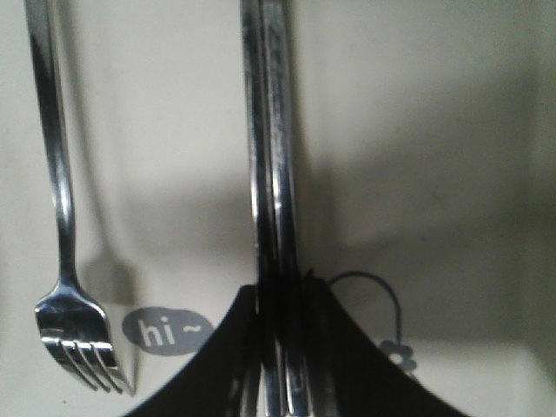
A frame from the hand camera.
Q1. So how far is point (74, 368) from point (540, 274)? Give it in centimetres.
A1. about 13.8 centimetres

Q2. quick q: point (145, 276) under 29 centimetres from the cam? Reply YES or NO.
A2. YES

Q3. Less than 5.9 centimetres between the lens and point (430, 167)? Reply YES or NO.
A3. NO

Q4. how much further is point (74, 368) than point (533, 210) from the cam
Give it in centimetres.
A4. about 2.7 centimetres

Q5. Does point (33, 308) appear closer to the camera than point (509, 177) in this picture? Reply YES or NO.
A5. NO

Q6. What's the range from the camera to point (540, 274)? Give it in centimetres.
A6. about 11.2 centimetres

